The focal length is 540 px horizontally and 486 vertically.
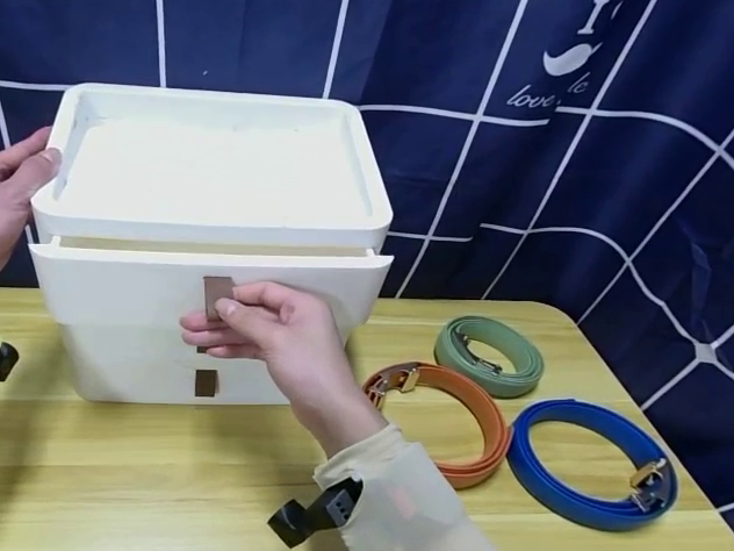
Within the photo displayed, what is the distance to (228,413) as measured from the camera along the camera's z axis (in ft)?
1.770

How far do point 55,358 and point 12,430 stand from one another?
0.108 meters

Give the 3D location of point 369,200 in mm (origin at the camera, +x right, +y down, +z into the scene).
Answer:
(1, -66, 453)

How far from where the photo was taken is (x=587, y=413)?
2.057 ft

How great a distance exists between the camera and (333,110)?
21.09 inches

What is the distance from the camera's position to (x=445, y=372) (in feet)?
2.047

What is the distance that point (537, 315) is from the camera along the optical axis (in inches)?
32.50

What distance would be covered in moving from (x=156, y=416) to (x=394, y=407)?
0.258 m

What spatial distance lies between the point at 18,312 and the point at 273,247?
0.374 metres

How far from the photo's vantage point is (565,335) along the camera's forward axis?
803 millimetres

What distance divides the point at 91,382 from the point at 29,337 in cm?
12.8

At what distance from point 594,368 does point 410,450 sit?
1.622 ft

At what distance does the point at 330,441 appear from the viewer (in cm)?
34.9

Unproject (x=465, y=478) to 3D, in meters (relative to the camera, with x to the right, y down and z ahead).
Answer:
(0.091, 0.212, 0.526)

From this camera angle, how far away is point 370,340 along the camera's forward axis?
26.78 inches

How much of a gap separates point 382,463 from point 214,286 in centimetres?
17.9

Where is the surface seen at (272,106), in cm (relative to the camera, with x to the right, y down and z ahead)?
(-9.2, -18.1, 53.3)

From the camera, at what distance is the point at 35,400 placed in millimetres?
485
